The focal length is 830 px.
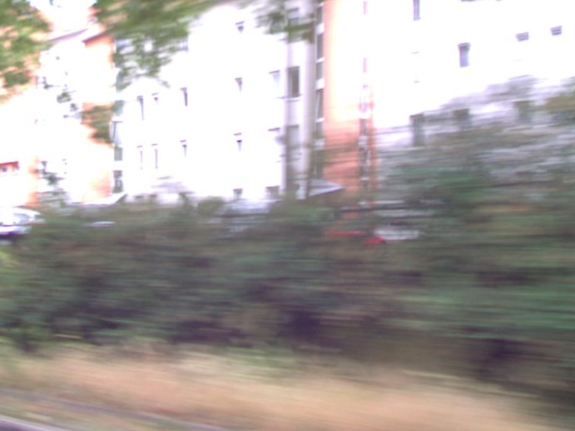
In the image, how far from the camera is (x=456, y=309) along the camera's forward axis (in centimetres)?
548

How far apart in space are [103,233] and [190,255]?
3.62ft

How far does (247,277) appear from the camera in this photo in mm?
6754

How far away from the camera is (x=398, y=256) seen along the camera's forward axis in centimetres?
586

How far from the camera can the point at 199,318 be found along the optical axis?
22.4 ft

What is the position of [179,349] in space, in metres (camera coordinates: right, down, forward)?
(-1.00, 1.19, 7.52)

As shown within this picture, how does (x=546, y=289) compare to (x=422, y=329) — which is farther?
(x=422, y=329)

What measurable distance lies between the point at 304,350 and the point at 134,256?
5.77ft

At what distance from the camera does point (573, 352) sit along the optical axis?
5100 mm

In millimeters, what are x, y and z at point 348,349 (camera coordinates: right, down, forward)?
(433, 955, 6153)

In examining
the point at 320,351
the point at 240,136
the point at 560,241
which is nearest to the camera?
the point at 560,241

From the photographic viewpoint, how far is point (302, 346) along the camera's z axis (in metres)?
6.94

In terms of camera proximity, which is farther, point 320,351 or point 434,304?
point 320,351

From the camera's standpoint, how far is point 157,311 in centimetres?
735

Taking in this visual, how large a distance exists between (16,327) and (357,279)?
13.4 ft

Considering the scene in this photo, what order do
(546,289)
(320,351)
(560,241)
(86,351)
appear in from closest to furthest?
(546,289)
(560,241)
(320,351)
(86,351)

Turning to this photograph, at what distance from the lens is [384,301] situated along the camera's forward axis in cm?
599

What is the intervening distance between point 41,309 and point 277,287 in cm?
276

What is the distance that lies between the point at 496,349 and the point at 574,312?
3.99 ft

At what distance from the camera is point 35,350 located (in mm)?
8572

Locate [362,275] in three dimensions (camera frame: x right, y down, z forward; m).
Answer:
(0.55, 0.44, 6.31)

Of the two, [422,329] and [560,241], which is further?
[422,329]

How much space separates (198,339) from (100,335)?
1212mm
